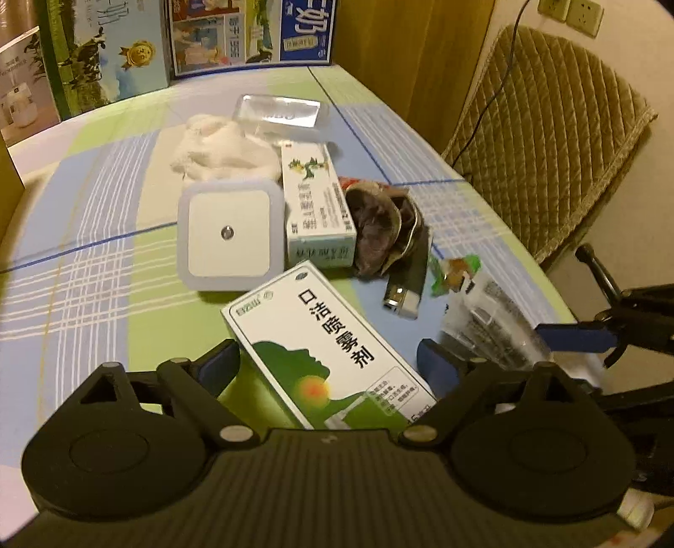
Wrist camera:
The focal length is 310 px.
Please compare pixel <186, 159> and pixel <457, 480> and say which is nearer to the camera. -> pixel <457, 480>
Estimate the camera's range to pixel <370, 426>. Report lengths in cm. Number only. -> 11.7
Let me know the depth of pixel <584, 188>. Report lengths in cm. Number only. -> 44.6
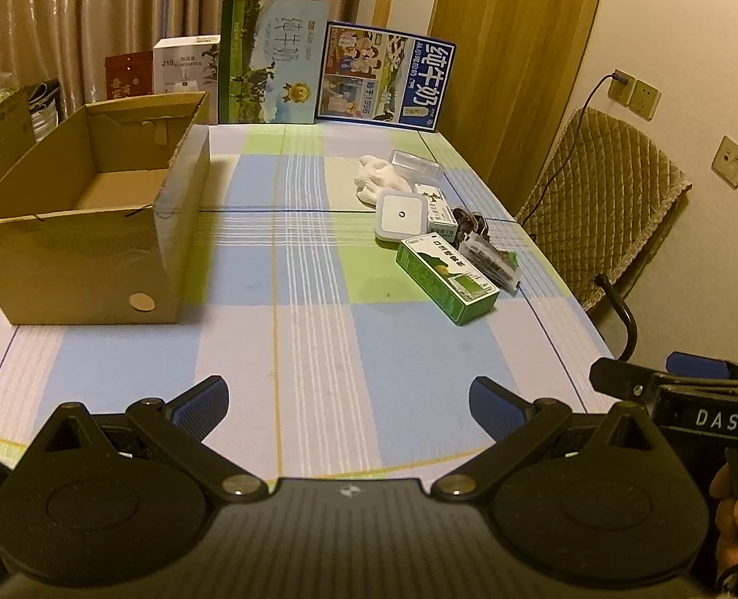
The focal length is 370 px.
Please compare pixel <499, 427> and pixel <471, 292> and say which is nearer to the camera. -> pixel <499, 427>
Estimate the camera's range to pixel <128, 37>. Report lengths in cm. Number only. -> 100.3
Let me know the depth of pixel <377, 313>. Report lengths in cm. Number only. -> 37.1
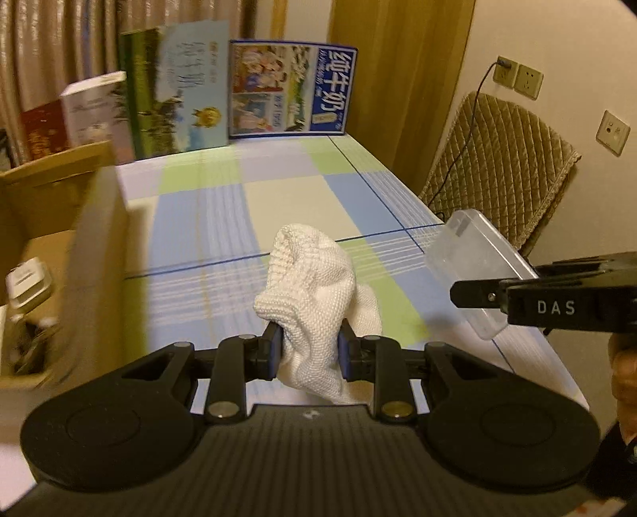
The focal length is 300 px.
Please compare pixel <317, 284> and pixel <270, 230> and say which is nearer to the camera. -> pixel <317, 284>
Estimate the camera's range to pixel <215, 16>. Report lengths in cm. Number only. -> 101.6
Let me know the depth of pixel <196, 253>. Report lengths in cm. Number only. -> 35.7
